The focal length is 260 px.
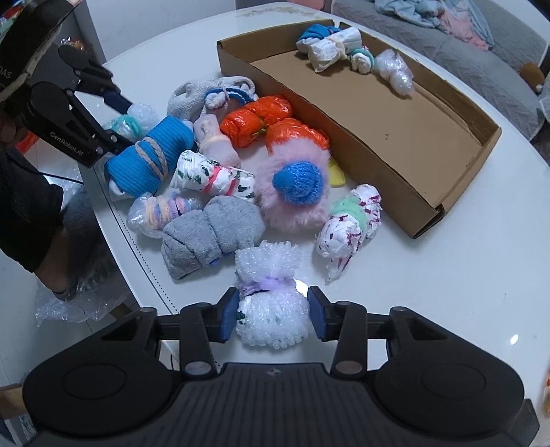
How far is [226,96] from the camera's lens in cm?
21.6

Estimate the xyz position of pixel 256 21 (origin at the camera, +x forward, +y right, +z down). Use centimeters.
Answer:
(40.2, -3.6, -45.7)

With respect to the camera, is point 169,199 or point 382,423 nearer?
point 382,423

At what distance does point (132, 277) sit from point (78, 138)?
12.2cm

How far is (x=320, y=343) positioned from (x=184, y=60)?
426 mm

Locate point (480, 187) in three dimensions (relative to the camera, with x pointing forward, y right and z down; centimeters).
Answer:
(22.1, 23.9, -5.7)

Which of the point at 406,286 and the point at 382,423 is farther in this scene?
the point at 406,286

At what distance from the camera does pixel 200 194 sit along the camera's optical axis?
18.2cm

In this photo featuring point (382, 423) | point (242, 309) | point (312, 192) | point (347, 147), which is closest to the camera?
point (382, 423)

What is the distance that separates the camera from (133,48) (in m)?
0.376

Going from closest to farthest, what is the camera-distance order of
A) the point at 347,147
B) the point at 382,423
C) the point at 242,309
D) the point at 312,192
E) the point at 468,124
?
the point at 382,423
the point at 242,309
the point at 312,192
the point at 347,147
the point at 468,124

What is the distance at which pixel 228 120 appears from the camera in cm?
20.7

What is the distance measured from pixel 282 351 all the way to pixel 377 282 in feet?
0.278

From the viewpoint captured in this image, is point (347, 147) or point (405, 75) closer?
point (347, 147)

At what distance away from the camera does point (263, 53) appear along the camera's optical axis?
12.04 inches

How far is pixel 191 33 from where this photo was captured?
38.3 cm

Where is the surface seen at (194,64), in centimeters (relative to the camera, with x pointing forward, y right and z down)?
(31.2, -12.1, -26.0)

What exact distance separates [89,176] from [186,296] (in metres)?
0.181

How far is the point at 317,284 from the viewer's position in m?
0.177

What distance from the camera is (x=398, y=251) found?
0.187 m

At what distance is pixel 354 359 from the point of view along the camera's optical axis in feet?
0.201

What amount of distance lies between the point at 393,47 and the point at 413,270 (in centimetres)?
31.1

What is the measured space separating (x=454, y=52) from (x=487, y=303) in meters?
1.094
